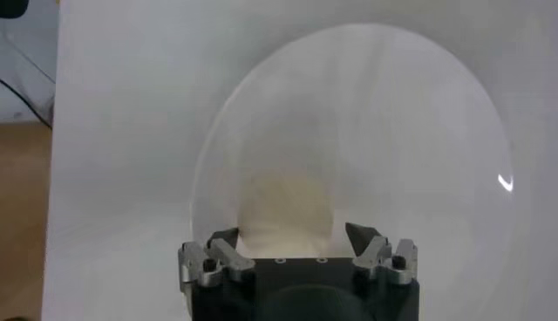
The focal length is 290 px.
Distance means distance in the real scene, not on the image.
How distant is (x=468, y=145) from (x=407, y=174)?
6.9 cm

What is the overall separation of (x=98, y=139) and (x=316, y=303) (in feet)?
0.64

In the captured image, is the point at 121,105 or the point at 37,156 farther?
the point at 37,156

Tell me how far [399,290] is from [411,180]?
0.526ft

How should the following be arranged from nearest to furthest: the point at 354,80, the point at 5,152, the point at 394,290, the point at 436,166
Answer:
1. the point at 394,290
2. the point at 354,80
3. the point at 436,166
4. the point at 5,152

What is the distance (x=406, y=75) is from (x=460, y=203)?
14.4 centimetres

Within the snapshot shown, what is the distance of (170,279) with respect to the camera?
23.4 centimetres

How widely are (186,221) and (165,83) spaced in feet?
0.37

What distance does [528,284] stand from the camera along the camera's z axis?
1.116 ft

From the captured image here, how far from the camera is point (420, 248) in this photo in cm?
28.9

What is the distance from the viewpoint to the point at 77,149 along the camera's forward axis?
0.698ft

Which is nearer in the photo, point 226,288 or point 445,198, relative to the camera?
point 226,288

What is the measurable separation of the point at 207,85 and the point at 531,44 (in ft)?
1.15

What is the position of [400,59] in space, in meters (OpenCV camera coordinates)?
(0.105, -0.093, 0.252)

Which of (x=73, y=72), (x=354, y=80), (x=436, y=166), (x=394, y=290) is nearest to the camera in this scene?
(x=394, y=290)

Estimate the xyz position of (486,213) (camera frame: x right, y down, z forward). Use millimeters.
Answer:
(213, 49, 295)

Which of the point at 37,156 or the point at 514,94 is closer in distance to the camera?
the point at 514,94

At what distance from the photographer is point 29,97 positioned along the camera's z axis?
25.95 inches

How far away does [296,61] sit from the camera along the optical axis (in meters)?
0.22

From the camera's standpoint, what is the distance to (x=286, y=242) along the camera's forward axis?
0.820ft

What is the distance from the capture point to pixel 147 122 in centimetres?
22.4

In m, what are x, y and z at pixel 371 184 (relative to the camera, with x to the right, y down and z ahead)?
(0.086, 0.018, 0.271)

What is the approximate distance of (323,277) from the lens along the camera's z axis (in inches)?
5.93
